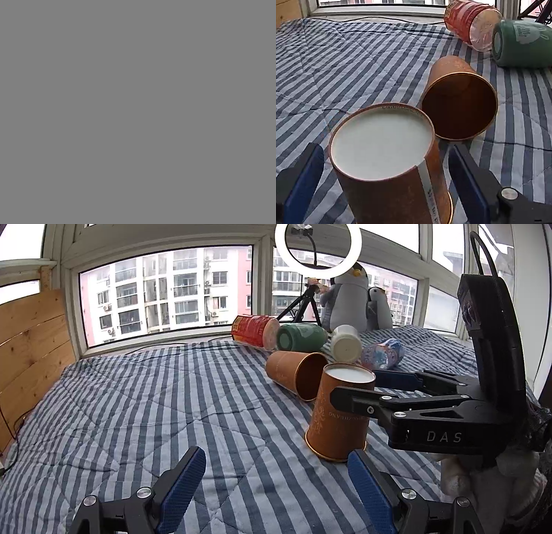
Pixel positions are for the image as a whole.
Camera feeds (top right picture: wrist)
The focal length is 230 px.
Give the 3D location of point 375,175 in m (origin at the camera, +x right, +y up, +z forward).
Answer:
(-0.016, -0.027, 0.093)

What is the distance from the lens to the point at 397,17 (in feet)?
2.090

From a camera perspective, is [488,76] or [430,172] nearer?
[430,172]

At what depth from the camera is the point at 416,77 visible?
1.086 ft

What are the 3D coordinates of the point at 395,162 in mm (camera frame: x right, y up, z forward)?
(-8, -22, 98)

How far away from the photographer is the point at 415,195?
10.5 centimetres

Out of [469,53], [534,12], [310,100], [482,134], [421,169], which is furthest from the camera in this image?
[534,12]

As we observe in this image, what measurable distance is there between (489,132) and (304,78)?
0.951ft

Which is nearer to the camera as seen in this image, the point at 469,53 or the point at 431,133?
the point at 431,133

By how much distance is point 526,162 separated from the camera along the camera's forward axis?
203 millimetres

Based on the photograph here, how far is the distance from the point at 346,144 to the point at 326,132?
15.4 centimetres

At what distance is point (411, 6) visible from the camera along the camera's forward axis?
0.664 meters

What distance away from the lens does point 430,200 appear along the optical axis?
11.5cm

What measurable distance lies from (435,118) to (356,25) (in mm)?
405

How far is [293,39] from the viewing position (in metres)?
0.511

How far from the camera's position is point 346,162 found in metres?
0.099

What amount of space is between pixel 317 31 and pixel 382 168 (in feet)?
1.771
